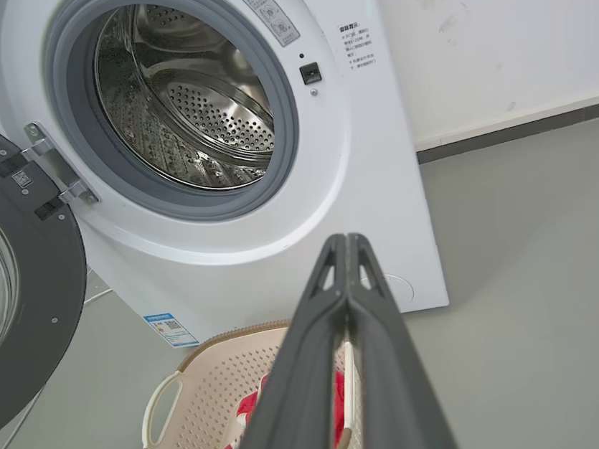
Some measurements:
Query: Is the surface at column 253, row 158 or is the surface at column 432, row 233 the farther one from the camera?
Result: The surface at column 253, row 158.
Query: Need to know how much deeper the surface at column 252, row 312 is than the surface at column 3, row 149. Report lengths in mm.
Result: Roughly 196 mm.
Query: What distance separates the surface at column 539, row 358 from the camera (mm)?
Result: Roughly 514 mm.
